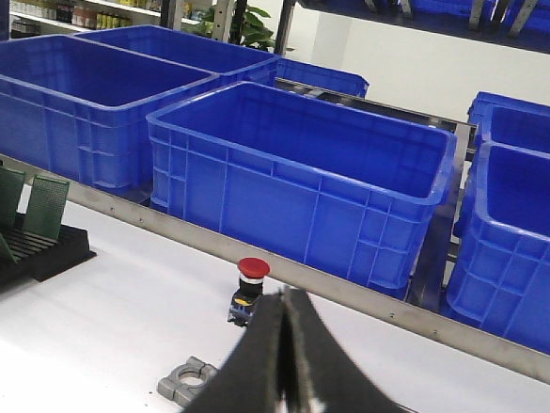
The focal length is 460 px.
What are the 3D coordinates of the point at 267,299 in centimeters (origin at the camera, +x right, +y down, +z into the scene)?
(-0.2, 2.2, 10.8)

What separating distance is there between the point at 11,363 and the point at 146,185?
1.348 ft

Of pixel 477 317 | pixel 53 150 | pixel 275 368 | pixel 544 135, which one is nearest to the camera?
pixel 275 368

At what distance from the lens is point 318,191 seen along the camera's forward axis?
1.978 ft

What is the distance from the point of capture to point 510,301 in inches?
22.02

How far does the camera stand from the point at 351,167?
0.890m

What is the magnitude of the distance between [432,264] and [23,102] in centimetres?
69.6

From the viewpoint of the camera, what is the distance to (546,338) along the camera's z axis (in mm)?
559

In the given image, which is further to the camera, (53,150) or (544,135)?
(544,135)

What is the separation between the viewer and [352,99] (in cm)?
150.6

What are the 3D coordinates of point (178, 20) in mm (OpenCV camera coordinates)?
(-333, -641, 1595)

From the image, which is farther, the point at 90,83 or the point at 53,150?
the point at 90,83

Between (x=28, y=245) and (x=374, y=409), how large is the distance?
23.26 inches

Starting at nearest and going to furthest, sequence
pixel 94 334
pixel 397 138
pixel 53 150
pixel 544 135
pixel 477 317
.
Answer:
1. pixel 94 334
2. pixel 477 317
3. pixel 53 150
4. pixel 397 138
5. pixel 544 135

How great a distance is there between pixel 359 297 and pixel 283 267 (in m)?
0.114

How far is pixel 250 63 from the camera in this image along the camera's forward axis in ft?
4.140

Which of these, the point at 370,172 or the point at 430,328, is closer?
the point at 430,328

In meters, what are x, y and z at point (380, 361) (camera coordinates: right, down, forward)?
(0.122, 0.180, 0.543)

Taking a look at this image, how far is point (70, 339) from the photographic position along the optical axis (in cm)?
48.1

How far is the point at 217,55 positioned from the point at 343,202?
0.848 meters

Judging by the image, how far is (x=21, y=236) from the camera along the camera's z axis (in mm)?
586

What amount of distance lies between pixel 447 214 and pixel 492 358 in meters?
0.322

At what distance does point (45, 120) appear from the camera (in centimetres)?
75.4
